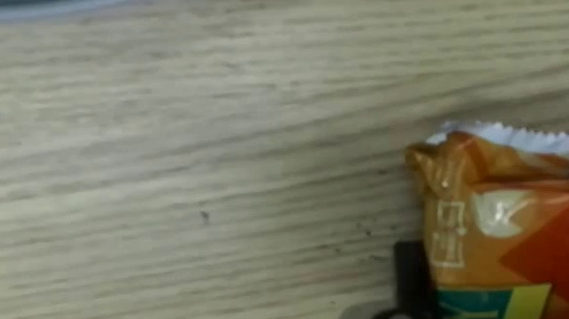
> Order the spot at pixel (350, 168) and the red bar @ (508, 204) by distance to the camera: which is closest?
the red bar @ (508, 204)
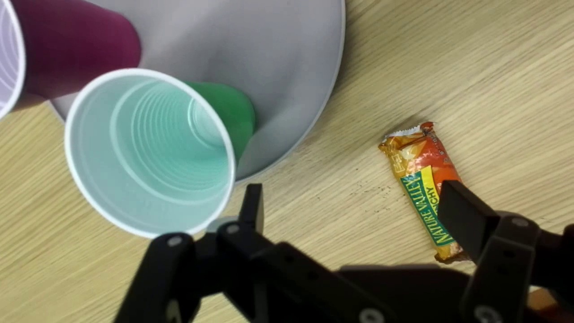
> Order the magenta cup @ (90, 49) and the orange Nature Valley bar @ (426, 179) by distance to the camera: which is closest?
the magenta cup
